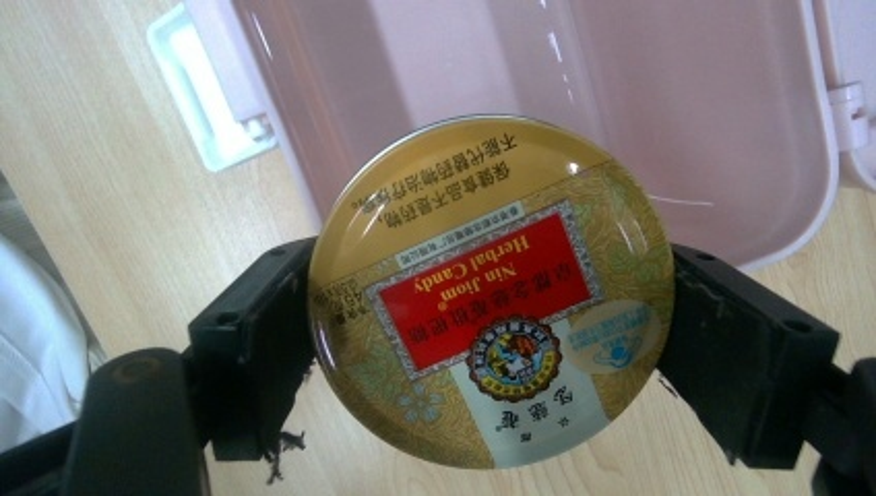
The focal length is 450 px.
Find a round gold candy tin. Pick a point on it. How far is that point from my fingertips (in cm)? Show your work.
Where the fingertips would meet: pixel (472, 282), depth ~ 11.2 cm
Round gold candy tin: pixel (490, 265), depth ~ 8.0 cm
Ahead = object depth - fingertip depth = 8.0 - 11.2 = -3.2 cm
Right of the fingertips ~ 0.1 cm
Down from the fingertips ~ -0.5 cm
Straight-line distance = sqrt(ahead**2 + right**2 + down**2) = sqrt((-3.2)**2 + 0.1**2 + (-0.5)**2) = 3.2 cm
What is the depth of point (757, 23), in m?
0.144
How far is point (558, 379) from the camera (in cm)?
8.5
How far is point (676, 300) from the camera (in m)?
0.086
